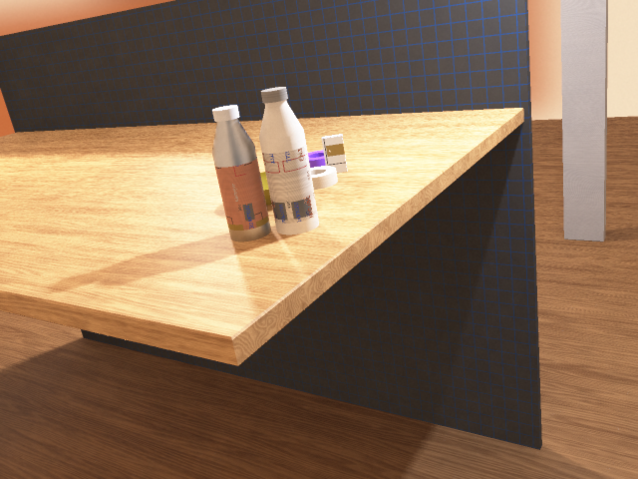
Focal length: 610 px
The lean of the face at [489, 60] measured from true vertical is 0°.
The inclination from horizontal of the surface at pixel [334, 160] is 90°.
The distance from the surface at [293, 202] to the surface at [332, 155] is 0.27 m.
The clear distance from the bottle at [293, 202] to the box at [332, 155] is 0.21 m.
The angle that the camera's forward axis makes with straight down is 69°.
